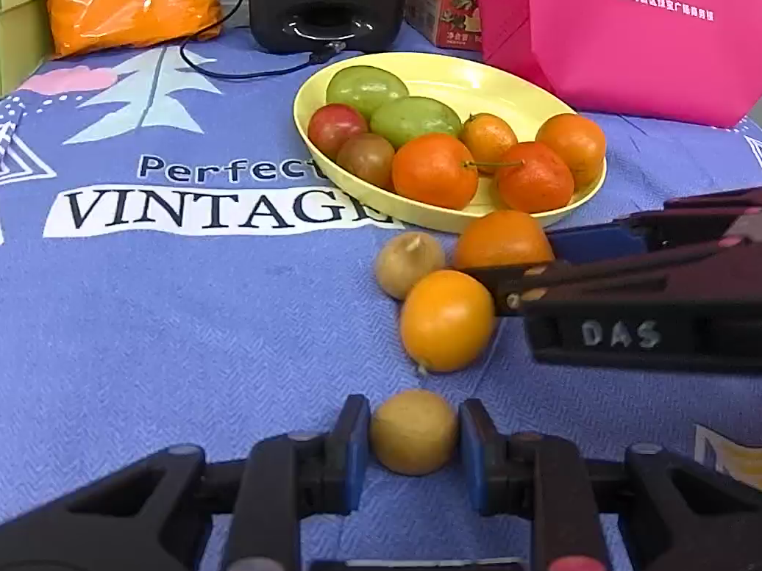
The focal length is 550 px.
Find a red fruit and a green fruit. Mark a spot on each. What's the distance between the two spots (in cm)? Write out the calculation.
Red fruit: at (334, 124), depth ≈ 27.3 cm
Green fruit: at (407, 117), depth ≈ 27.4 cm
Difference in the image plane ≈ 3.8 cm
Depth difference = 27.4 - 27.3 = 0.1 cm
Distance = √(difference in the image plane² + depth difference²) = √(3.8² + 0.1²) = 3.8 cm
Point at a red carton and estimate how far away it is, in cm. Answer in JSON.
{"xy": [440, 1], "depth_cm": 42.2}
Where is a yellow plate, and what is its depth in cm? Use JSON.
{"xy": [468, 87], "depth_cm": 37.8}
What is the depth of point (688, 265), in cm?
12.9
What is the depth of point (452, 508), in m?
0.151
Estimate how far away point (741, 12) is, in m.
0.410
